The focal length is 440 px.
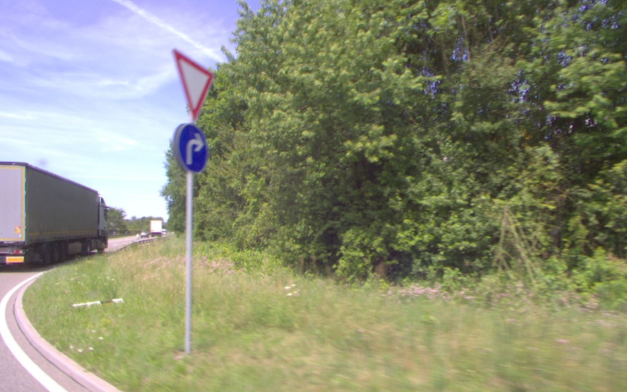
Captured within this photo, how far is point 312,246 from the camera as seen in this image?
13.3 m

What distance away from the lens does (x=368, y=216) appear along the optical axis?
1234cm

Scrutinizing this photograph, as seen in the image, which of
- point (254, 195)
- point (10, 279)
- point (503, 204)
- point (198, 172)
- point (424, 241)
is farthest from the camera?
point (254, 195)

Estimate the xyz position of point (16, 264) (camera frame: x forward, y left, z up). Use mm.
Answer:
(19361, 13161, -2926)

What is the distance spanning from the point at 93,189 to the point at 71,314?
2266cm

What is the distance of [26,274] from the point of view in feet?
50.5

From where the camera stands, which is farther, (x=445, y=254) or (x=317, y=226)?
(x=317, y=226)

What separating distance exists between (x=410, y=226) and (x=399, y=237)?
0.45 metres

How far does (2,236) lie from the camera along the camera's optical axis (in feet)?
52.1

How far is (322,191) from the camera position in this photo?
12.8 m

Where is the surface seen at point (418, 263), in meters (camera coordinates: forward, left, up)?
(11.22, -2.73, -1.67)

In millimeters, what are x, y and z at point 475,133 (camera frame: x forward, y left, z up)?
(11672, -4271, 1575)

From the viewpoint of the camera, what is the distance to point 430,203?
11079 mm

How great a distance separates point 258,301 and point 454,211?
640 centimetres

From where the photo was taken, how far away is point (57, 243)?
2052 cm

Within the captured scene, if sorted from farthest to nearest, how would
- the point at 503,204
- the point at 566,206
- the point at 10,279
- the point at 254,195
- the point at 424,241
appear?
the point at 254,195 → the point at 10,279 → the point at 566,206 → the point at 424,241 → the point at 503,204

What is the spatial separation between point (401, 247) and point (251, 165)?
40.5 feet

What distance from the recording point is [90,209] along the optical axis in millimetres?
26979

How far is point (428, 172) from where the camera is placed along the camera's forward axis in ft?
41.5

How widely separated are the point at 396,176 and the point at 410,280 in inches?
117

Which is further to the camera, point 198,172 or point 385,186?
point 385,186

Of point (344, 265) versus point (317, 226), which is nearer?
point (344, 265)

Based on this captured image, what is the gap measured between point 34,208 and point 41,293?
9.33 m
